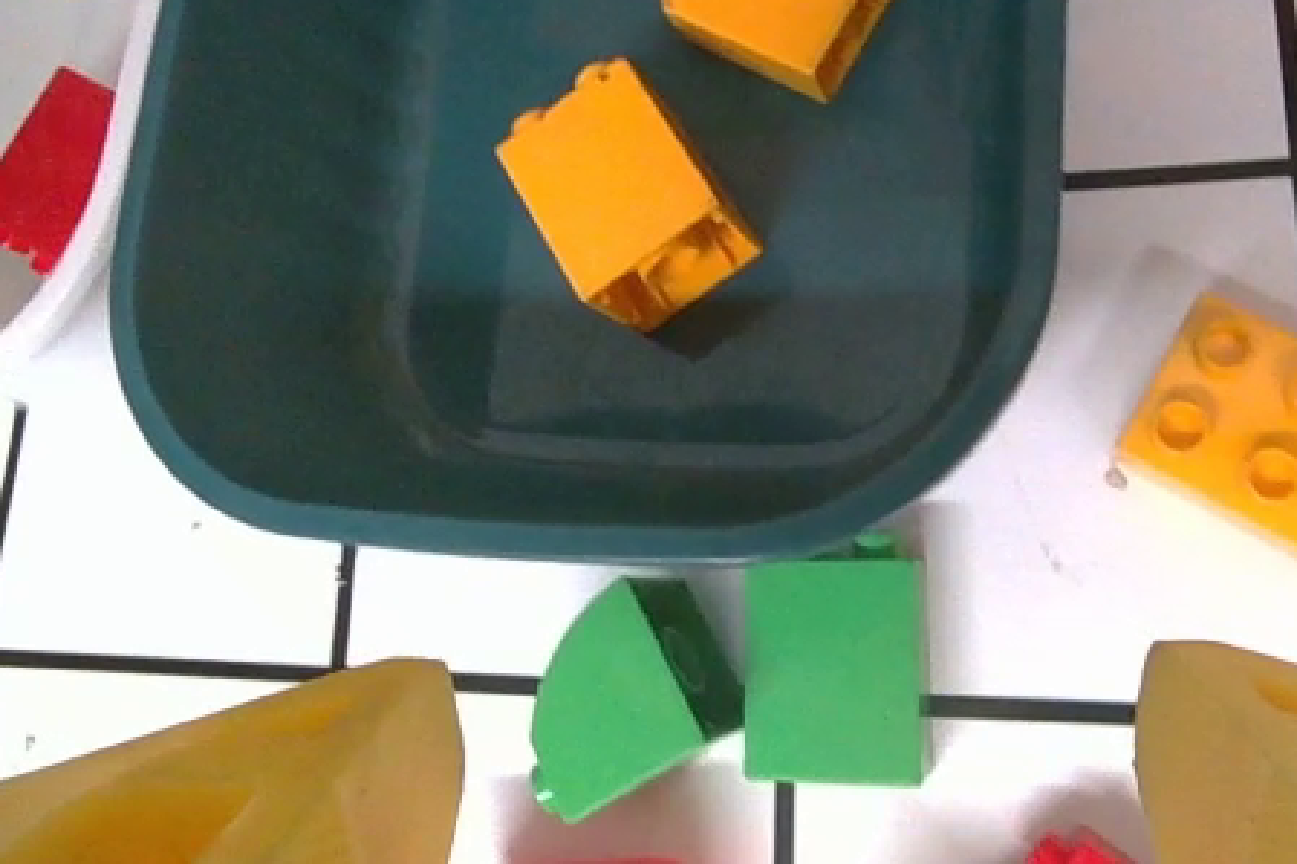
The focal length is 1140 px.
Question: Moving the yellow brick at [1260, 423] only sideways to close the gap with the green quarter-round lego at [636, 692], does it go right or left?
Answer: Left.

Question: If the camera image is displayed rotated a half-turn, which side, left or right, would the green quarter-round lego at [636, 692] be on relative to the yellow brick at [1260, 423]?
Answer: Right.

